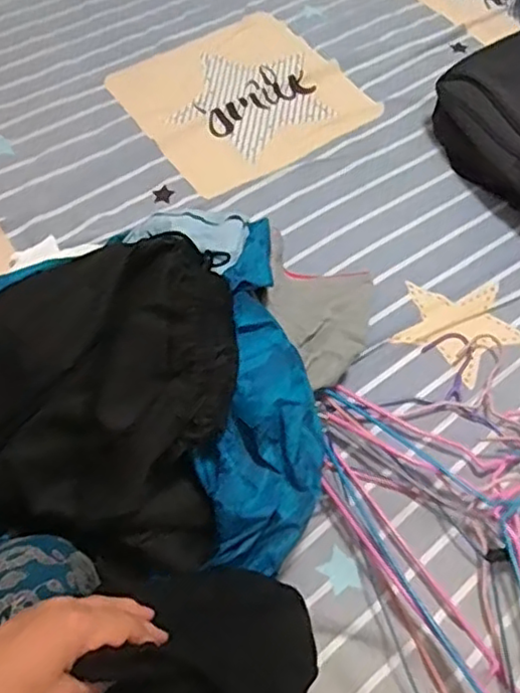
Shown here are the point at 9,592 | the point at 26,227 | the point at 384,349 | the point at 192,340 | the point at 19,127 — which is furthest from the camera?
the point at 19,127

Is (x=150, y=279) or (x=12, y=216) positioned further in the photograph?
(x=12, y=216)

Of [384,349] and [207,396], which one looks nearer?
[207,396]

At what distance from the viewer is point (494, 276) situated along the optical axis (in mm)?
848

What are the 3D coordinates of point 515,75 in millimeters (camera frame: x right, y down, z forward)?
(374, -396, 930)

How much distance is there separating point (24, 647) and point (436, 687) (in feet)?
1.216

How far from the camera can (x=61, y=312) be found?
0.653 metres

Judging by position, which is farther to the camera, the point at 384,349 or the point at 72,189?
the point at 72,189

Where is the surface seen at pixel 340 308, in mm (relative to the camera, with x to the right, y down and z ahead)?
(101, -48, 818)

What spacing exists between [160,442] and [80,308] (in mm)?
164

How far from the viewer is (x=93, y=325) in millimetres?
634

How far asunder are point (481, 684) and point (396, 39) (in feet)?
3.197

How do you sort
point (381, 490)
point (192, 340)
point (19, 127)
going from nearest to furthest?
point (192, 340)
point (381, 490)
point (19, 127)

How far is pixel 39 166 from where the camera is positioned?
964 millimetres

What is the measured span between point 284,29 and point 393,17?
20.2 cm

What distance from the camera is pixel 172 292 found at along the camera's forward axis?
1.965ft

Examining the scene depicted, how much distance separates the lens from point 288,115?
1.013 m

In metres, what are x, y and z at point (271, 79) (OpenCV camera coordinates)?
(0.018, -0.432, 1.042)

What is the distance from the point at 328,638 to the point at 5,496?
1.096ft

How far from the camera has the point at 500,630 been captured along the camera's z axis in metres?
0.617

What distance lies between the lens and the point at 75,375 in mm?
629

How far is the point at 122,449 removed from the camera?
58.6 cm

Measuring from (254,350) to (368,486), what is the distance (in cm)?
19.8
